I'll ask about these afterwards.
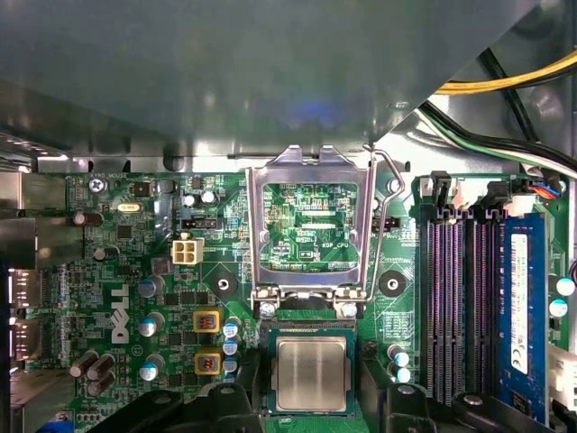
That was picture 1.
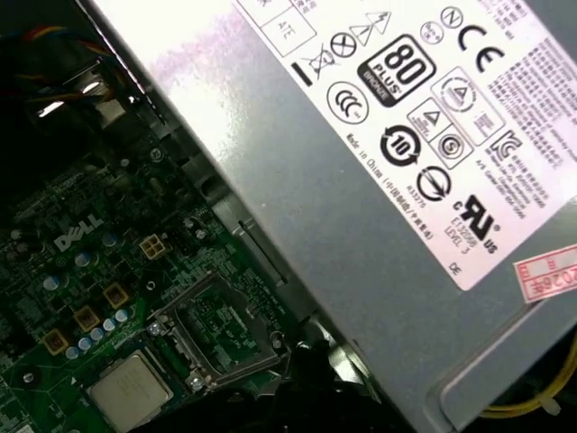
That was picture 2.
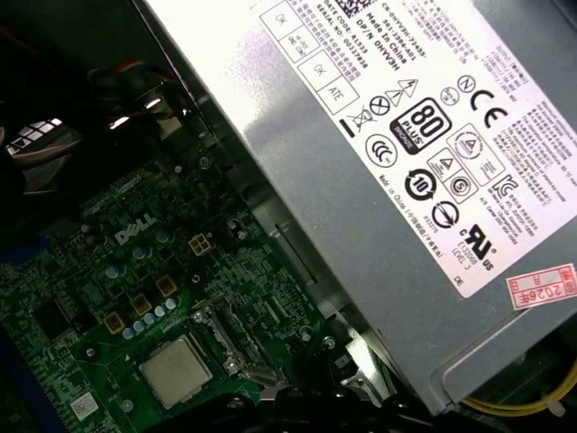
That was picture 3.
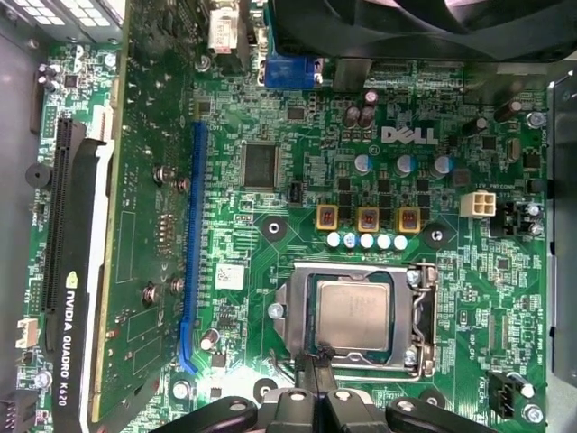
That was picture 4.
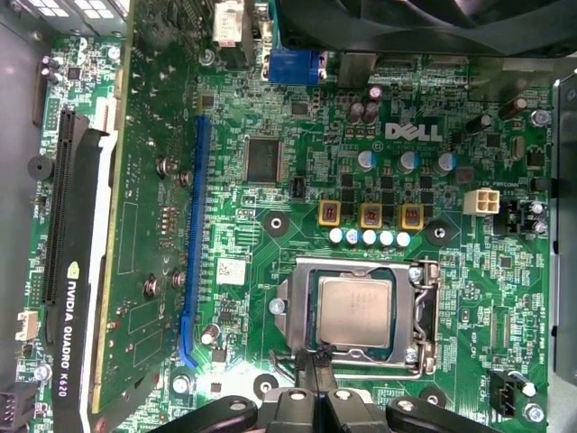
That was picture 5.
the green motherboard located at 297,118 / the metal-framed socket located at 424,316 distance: 108 millimetres.
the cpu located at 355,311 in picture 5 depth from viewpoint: 158 millimetres.
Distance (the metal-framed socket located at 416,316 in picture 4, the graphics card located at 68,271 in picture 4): 137 millimetres.
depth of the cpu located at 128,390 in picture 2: 179 millimetres.
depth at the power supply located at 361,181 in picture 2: 58 millimetres.
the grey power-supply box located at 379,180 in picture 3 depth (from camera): 77 millimetres.
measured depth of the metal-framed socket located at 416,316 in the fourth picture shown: 160 millimetres.
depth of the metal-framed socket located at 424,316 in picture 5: 159 millimetres.
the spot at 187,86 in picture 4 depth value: 149 millimetres.
